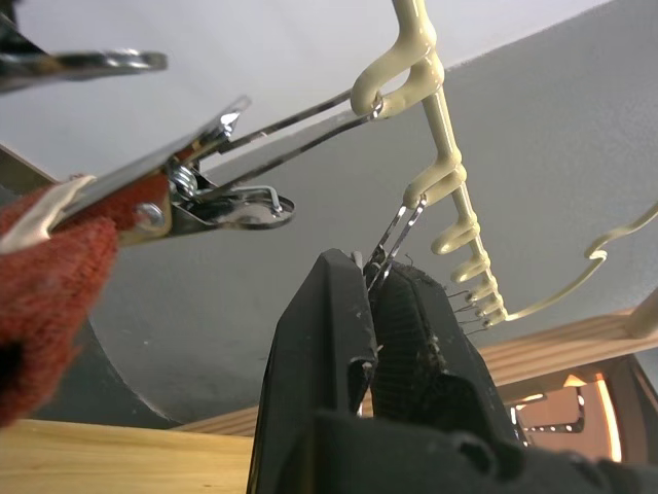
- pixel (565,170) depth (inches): 26
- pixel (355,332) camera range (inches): 3
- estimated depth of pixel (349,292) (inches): 3
